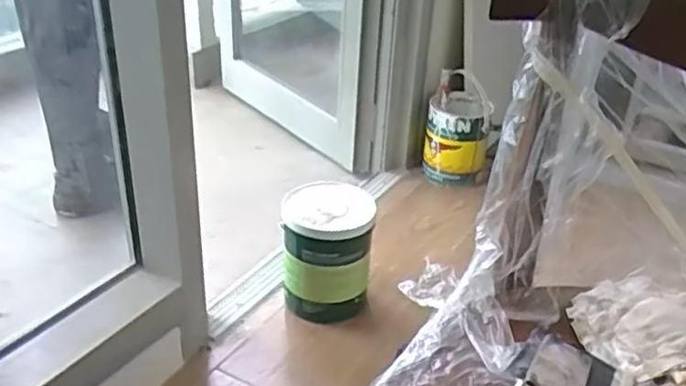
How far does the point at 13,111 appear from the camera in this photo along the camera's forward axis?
173.0 cm

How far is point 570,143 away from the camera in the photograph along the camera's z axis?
0.64 metres

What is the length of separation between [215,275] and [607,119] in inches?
42.37

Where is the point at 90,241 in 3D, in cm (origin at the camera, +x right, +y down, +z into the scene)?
(-54.5, 10.6, 154.2)

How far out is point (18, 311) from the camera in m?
1.36

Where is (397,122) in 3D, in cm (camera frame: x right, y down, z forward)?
(16.4, -20.9, 205.6)

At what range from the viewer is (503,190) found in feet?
2.27

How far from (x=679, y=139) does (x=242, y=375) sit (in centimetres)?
139.4

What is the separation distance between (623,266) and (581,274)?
5.0 cm

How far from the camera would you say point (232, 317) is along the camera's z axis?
133.5cm

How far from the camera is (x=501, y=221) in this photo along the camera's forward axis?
709 millimetres

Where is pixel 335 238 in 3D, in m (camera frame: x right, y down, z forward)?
(-0.012, 0.082, 1.234)

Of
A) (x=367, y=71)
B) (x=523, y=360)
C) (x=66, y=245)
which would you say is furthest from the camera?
(x=367, y=71)

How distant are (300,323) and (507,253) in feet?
2.35

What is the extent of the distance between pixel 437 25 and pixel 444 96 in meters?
0.20

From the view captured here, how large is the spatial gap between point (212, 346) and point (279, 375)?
13.6cm

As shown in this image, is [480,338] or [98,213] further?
[98,213]

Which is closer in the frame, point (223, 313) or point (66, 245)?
point (223, 313)

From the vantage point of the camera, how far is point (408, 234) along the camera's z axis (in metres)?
1.60

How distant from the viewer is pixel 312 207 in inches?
49.80

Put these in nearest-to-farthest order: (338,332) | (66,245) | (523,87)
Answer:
(523,87), (338,332), (66,245)

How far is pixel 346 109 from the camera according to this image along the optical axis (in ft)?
6.57

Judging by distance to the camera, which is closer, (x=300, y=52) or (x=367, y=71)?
(x=367, y=71)
